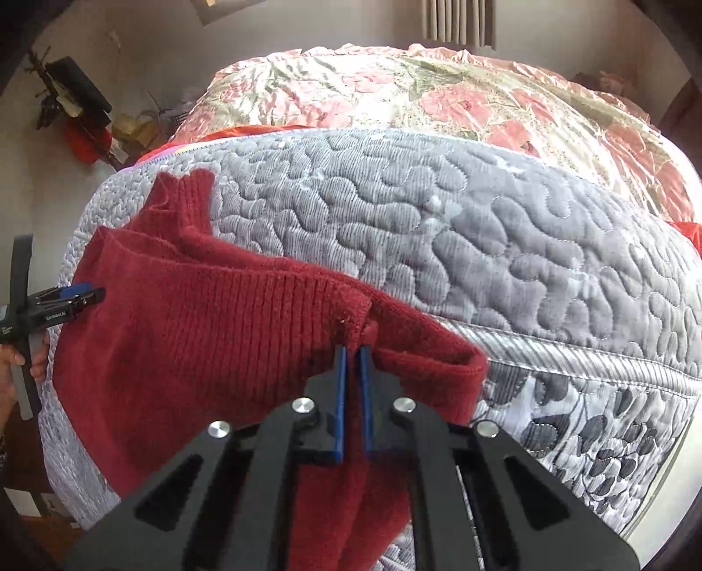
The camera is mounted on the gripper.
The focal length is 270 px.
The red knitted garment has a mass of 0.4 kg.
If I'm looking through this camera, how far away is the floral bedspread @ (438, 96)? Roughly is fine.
56 cm
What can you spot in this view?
Red knitted garment, grey quilted cover, floral fabric, curtain, gripper jaws, another gripper, a hand
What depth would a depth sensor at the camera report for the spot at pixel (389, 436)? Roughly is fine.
7 cm
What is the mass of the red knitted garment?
The red knitted garment has a mass of 0.4 kg.
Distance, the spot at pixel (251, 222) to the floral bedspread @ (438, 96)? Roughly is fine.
67 cm
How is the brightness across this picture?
It is fairly bright over the middle and right, with darker corners and a dimmer left side.
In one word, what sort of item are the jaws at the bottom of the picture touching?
Clothing
